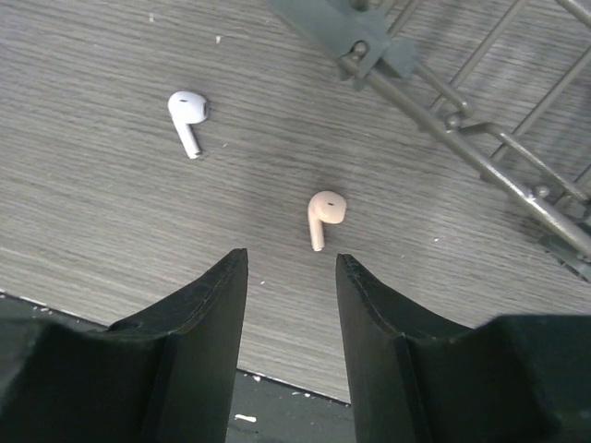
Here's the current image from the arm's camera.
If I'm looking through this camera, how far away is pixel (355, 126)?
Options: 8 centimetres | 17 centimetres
17 centimetres
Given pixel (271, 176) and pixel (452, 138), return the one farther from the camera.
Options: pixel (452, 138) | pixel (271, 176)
pixel (271, 176)
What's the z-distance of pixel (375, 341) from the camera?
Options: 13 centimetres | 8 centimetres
8 centimetres
